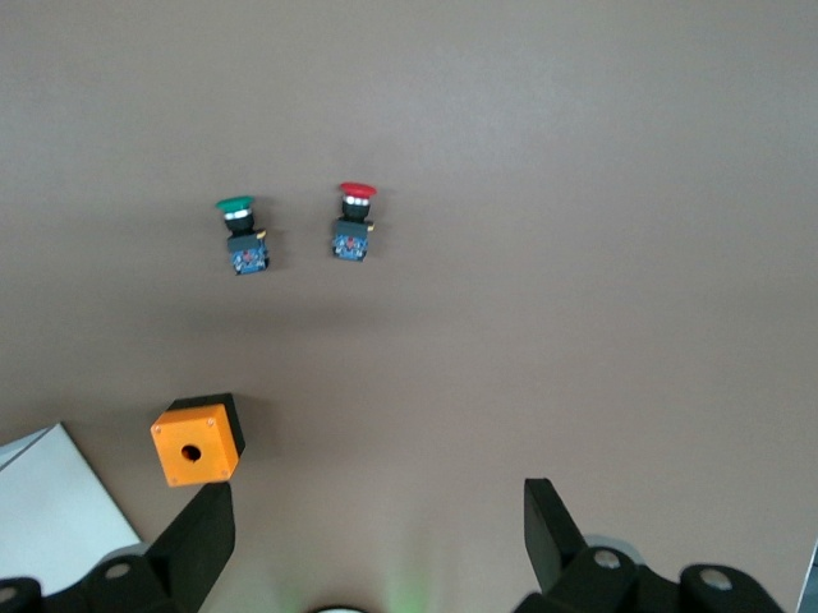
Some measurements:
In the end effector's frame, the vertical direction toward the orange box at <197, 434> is down.
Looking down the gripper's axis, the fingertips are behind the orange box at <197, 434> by 37.0 cm.
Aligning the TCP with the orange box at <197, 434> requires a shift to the left.
